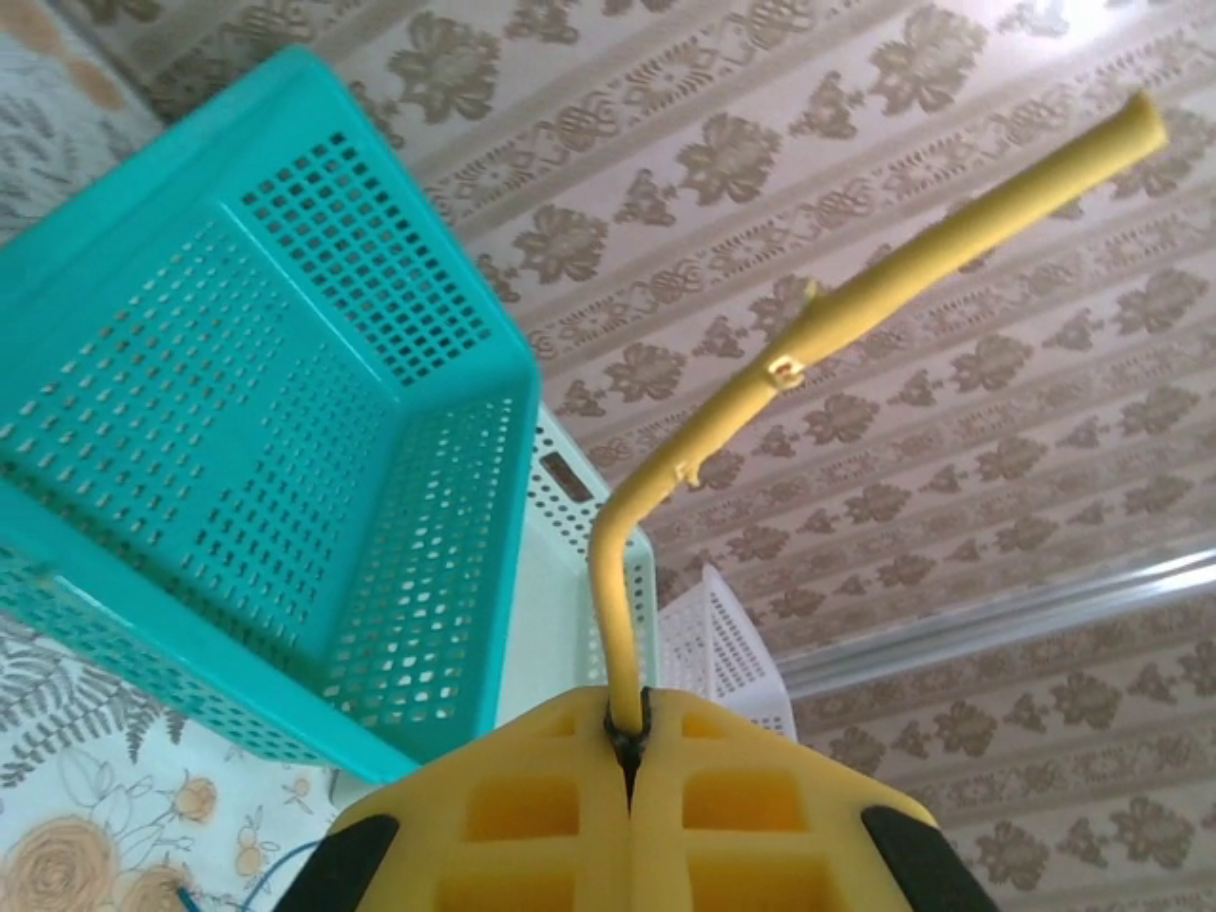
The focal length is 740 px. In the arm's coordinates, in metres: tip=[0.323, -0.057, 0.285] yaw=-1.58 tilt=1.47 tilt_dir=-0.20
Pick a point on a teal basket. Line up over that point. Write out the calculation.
Teal basket: at (268, 384)
Where the gripper would land: left of the image
Offset right in the image ≈ 0.034 m
Offset up in the image ≈ 0.323 m
Image right, in the arm's axes = (cos(yaw), sin(yaw)) = (cos(-1.58), sin(-1.58)) = (-0.009, -1.000)
Image up, in the arm's axes = (-sin(yaw), cos(yaw)) = (1.000, -0.009)
Move = offset right × image right + offset up × image up = 0.034 × (-0.009, -1.000) + 0.323 × (1.000, -0.009) = (0.323, -0.037) m
Target = tip + move = (0.323, -0.057) + (0.323, -0.037) = (0.646, -0.094) m
Distance to move = √(0.323² + (-0.037)²) = 0.325 m
Lined up before the move (within 0.02 m)? 0.325 ≥ 0.02, so no
